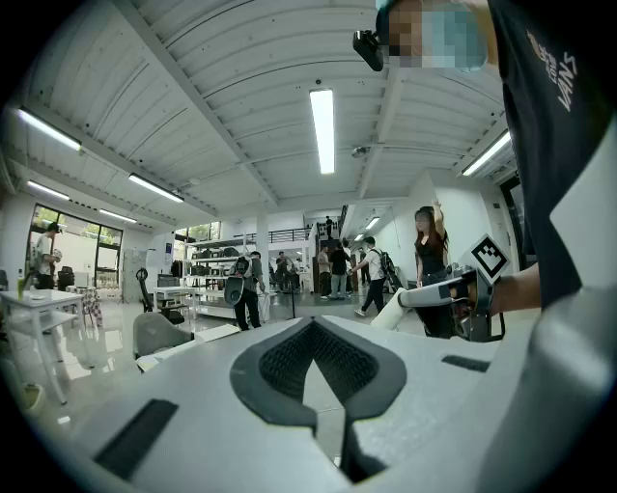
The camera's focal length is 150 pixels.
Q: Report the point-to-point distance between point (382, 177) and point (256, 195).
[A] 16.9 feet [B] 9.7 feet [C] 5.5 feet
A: B
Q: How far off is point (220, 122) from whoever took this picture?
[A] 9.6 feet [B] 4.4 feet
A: B
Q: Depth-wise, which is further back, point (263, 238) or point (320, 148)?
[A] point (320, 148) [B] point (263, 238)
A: B
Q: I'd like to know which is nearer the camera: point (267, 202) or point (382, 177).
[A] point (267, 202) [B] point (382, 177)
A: B
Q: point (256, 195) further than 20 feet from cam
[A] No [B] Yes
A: A
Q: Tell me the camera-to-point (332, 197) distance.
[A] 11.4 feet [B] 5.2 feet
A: A
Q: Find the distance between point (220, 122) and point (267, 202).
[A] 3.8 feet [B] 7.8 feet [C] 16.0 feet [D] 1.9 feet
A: B
